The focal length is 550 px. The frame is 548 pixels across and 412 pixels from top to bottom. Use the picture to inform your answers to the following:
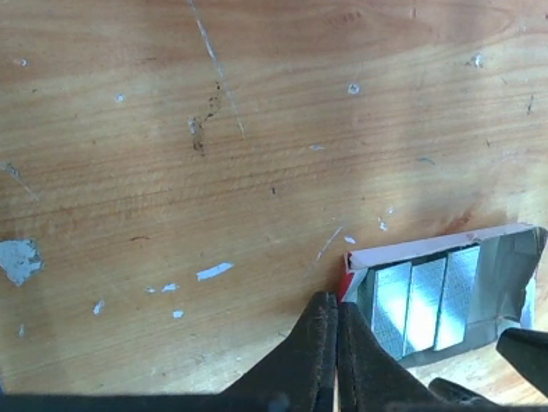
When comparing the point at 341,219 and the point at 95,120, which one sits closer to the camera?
the point at 95,120

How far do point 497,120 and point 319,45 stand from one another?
0.213 ft

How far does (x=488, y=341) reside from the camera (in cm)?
17.6

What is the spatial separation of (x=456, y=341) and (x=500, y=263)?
29mm

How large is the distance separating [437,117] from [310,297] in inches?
2.34

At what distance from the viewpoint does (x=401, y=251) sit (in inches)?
5.91

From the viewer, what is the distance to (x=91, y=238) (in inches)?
4.54

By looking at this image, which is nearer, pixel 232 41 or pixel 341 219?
pixel 232 41

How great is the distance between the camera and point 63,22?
0.10 m

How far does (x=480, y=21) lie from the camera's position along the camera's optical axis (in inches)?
5.48

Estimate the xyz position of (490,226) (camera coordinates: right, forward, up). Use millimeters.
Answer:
(70, 170, -6)

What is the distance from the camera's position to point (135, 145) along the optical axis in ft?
0.37

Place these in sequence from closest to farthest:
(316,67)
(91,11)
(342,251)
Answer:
1. (91,11)
2. (316,67)
3. (342,251)

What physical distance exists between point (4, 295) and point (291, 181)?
0.07 metres

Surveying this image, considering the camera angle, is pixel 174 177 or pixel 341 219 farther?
pixel 341 219

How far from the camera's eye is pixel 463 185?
0.16 m

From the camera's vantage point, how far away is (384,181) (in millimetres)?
144

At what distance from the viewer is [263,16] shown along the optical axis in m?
0.12

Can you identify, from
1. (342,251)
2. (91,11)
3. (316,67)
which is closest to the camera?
(91,11)

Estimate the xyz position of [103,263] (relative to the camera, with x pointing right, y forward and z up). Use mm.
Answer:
(-35, 118, -12)

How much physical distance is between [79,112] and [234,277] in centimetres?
5.1

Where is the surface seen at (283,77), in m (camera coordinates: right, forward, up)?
(0.002, 0.121, 0.028)
